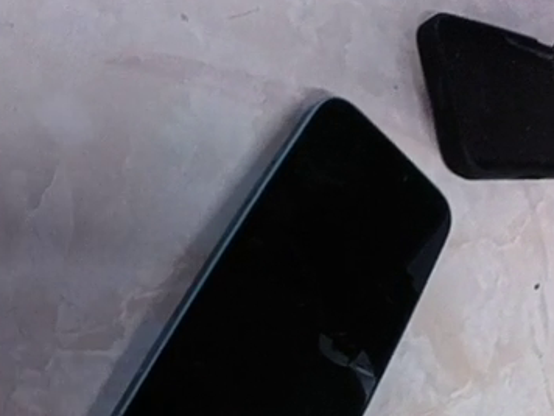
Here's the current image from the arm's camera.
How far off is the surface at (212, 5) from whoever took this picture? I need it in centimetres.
18.1 centimetres.
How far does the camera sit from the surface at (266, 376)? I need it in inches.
6.2 inches.
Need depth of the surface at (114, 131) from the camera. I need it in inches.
6.2 inches.
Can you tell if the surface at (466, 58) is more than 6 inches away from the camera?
Yes.
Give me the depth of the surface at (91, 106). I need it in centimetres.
15.4 centimetres.
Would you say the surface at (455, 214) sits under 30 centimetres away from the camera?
Yes.
